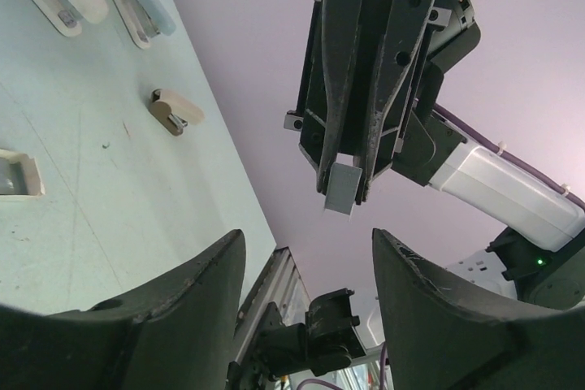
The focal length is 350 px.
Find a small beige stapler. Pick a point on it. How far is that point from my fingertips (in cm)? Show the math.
Where the fingertips would meet: at (307, 237), depth ≈ 14.9 cm
Small beige stapler: at (174, 110), depth ≈ 44.5 cm
Ahead = object depth − fingertip depth = 44.5 − 14.9 = 29.6 cm
Right of the fingertips ≈ -17.4 cm
Down from the fingertips ≈ -12.8 cm
Straight-line distance = √(ahead² + right² + down²) = √(29.6² + (-17.4)² + (-12.8)²) = 36.6 cm
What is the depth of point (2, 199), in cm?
22.3
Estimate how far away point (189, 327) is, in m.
0.08
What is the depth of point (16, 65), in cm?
27.5
